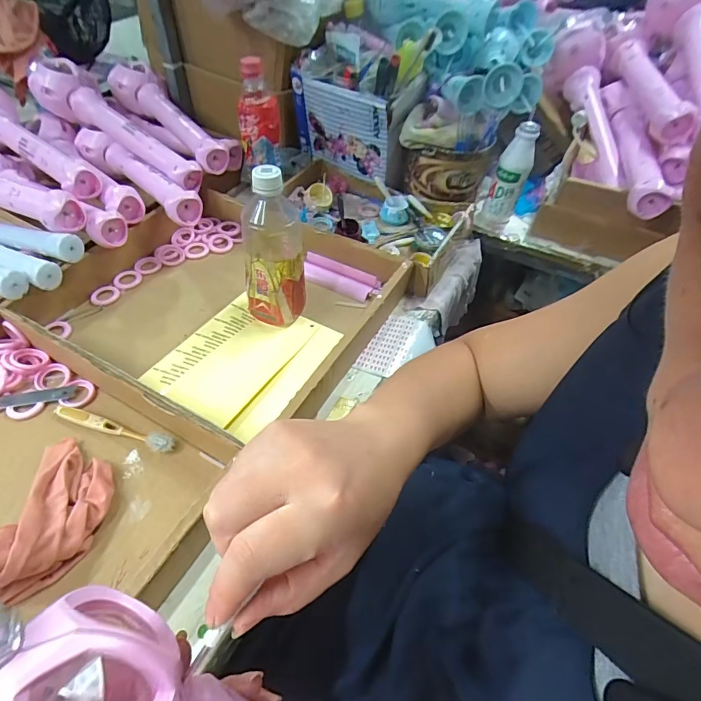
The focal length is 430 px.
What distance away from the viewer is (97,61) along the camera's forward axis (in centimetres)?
102.3

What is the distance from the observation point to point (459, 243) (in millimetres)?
649

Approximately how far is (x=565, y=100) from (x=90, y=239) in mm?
815

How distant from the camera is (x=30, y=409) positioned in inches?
17.18

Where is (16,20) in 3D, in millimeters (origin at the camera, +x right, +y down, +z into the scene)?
(-536, -527, 684)

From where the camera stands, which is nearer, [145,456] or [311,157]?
[145,456]

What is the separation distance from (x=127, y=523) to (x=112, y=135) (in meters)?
0.612

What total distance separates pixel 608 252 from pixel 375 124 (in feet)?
1.347

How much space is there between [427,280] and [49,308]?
49.1 centimetres

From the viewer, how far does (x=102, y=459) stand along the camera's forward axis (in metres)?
0.407

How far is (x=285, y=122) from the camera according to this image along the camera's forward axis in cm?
73.6

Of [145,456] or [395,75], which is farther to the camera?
[395,75]

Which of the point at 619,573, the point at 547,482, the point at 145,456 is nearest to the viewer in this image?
the point at 619,573

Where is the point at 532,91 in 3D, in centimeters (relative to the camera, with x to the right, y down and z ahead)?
(27.7, -39.7, 69.8)

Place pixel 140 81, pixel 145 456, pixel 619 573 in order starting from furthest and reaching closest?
pixel 140 81 → pixel 145 456 → pixel 619 573

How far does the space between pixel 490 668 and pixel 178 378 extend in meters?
0.376

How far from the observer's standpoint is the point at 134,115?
2.499 feet

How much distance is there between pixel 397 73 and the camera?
0.644 meters

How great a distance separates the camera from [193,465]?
1.358 ft

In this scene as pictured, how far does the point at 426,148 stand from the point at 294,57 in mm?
264

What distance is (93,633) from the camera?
0.527 feet

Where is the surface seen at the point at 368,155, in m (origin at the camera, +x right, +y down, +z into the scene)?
(0.027, -0.317, 0.723)

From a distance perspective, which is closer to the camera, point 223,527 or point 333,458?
point 223,527
